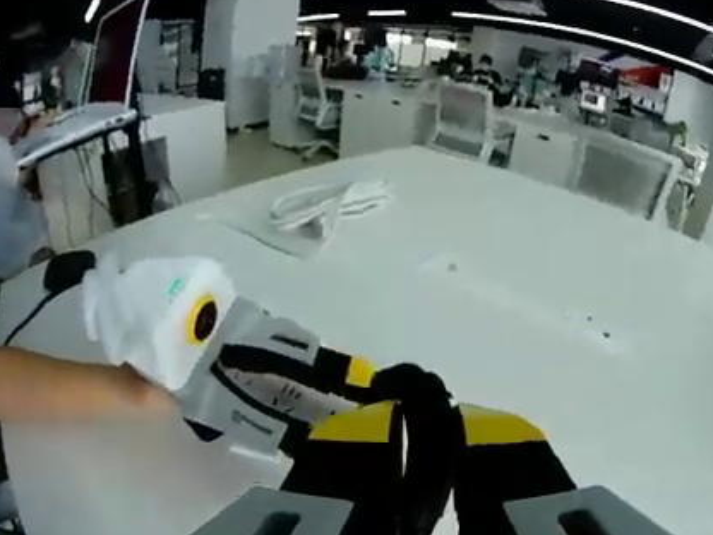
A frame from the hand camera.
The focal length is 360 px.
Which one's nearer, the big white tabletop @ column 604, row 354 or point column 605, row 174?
The nearer one is the big white tabletop @ column 604, row 354.
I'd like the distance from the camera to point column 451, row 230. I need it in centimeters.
Around 61.4cm.
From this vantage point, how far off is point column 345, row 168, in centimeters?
88.7cm, roughly.
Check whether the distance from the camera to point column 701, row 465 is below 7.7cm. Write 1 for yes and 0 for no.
0
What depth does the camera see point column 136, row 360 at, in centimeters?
The camera is 16.6cm from point column 136, row 360.
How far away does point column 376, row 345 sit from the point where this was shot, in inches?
Looks like 14.5in.
